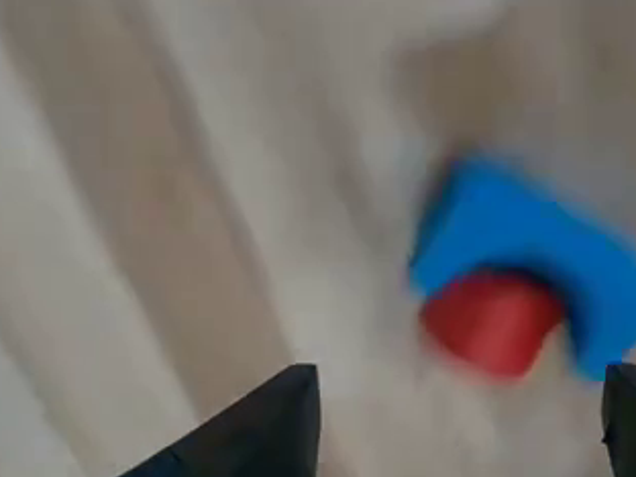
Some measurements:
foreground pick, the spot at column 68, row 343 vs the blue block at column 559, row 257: The blue block at column 559, row 257
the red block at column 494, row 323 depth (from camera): 17.0 cm
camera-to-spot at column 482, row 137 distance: 17.5 cm
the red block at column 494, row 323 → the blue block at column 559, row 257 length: 2.6 cm
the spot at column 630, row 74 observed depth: 16.1 cm
